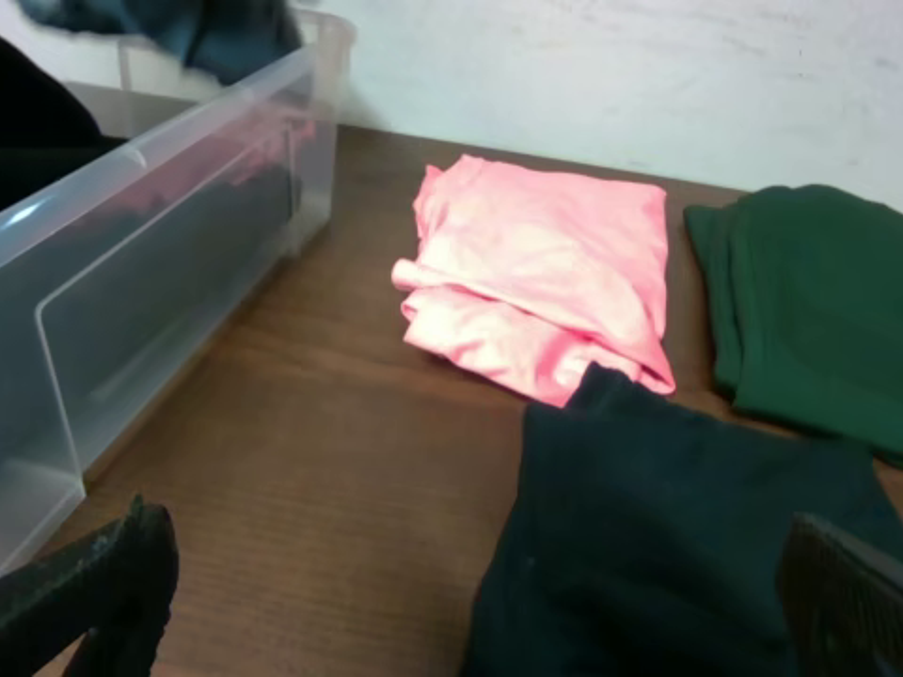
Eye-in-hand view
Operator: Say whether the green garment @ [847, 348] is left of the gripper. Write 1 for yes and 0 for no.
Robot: 0
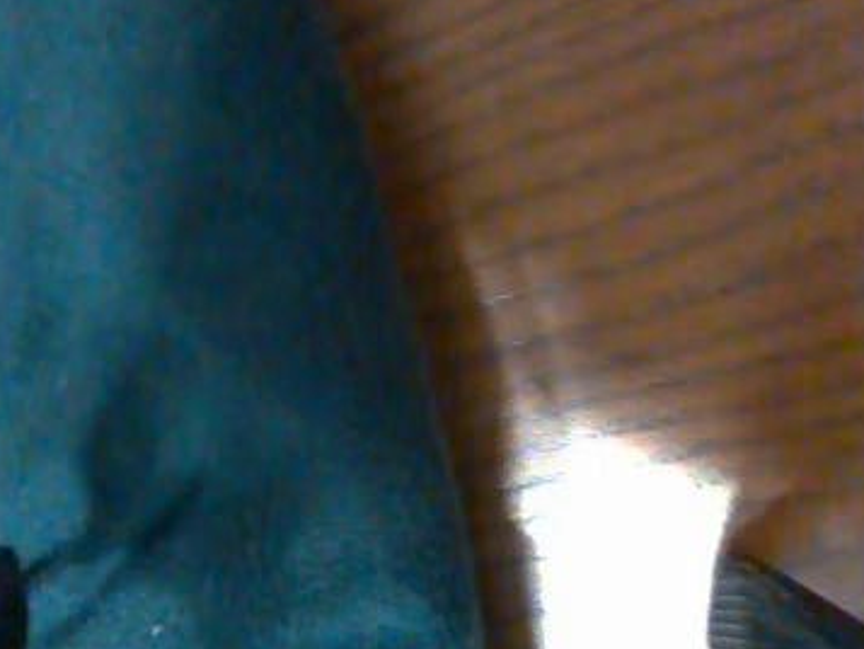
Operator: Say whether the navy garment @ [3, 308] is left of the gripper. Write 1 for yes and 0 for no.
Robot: 1
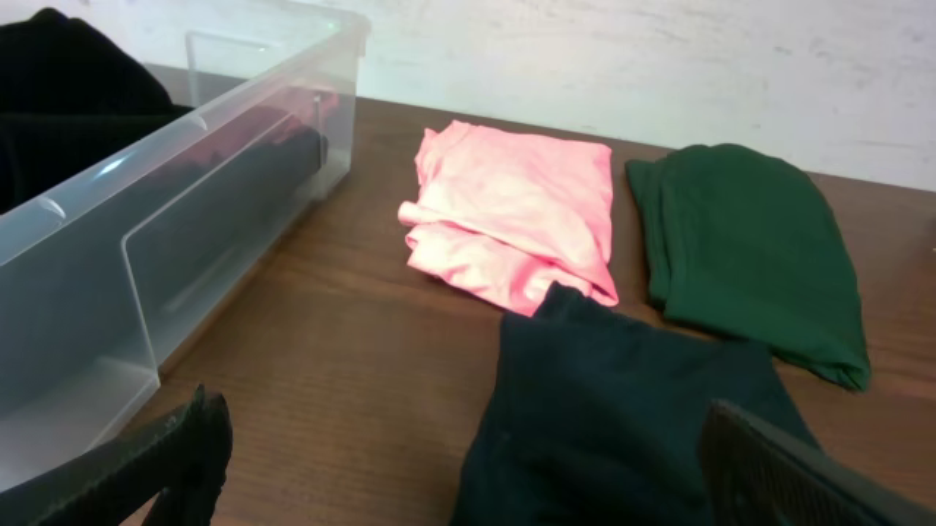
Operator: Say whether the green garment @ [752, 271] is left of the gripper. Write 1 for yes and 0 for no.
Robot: 0
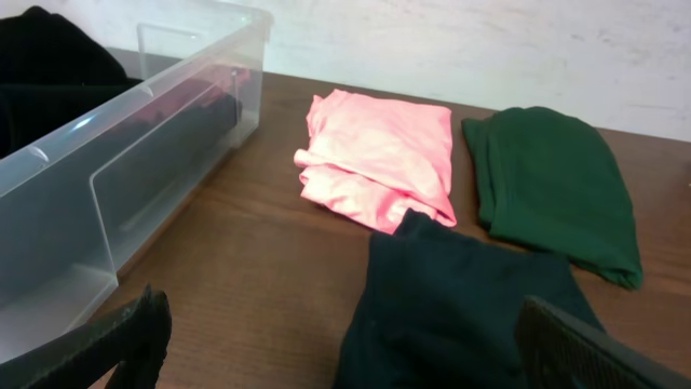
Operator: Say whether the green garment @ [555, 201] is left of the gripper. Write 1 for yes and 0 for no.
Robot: 0
